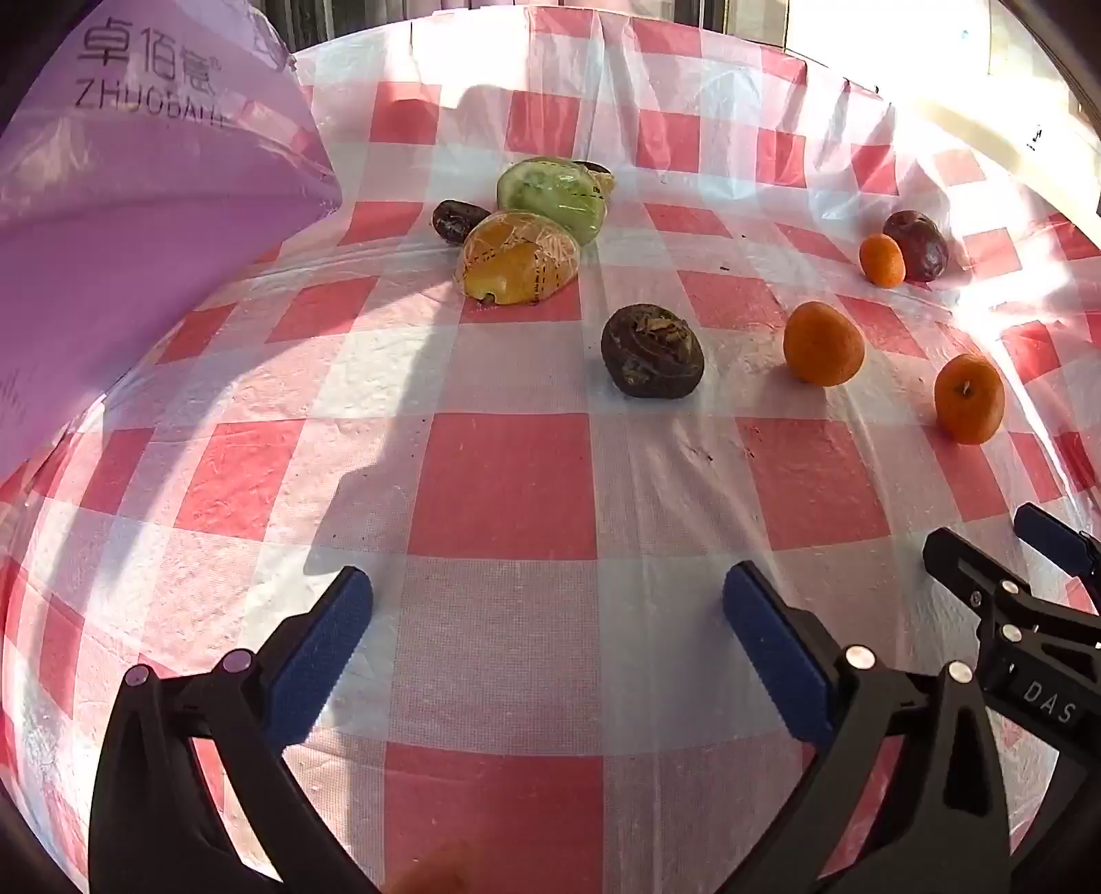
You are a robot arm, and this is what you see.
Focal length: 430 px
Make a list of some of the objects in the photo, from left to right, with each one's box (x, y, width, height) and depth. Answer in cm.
dark brown water chestnut: [432, 199, 59, 47]; 21.3 cm
yellow brown fruit: [456, 212, 124, 93]; 17.9 cm
green fruit: [497, 157, 109, 88]; 19.2 cm
dark brown water chestnut: [601, 304, 104, 95]; 14.4 cm
small orange fruit: [783, 301, 82, 85]; 13.9 cm
small orange fruit: [859, 234, 47, 54]; 21.4 cm

